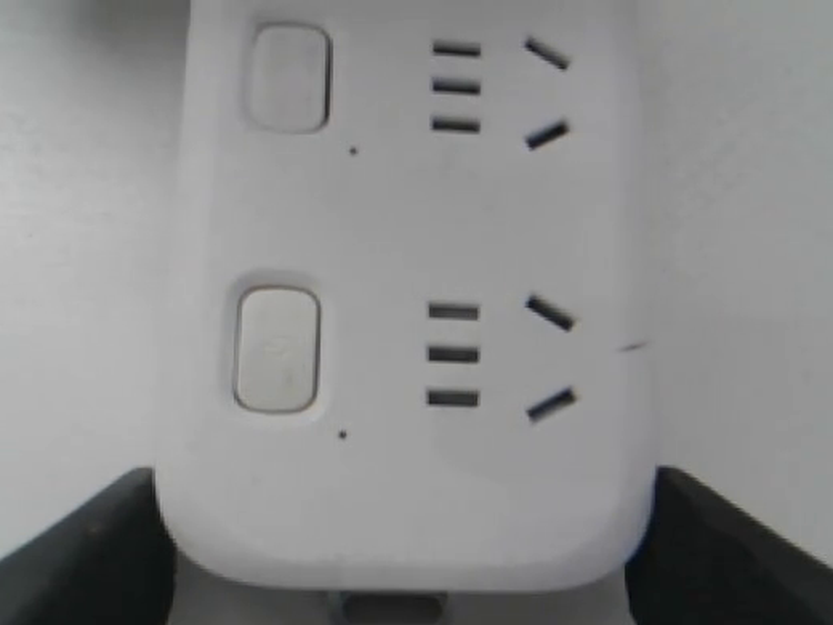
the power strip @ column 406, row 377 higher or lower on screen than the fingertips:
higher
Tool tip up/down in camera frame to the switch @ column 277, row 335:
up
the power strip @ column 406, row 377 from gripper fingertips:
3.0 centimeters
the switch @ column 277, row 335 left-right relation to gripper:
left
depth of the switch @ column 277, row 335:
11.0 centimeters
